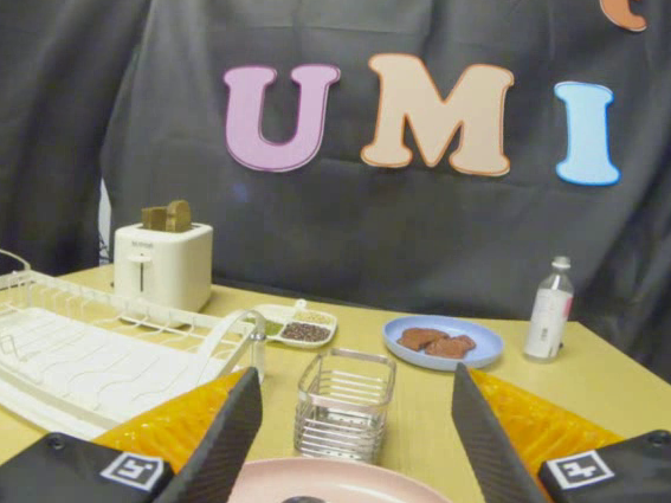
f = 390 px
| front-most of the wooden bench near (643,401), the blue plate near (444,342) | wooden bench |
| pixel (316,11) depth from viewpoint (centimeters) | 81.8 |
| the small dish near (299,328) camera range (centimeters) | 63.0 |
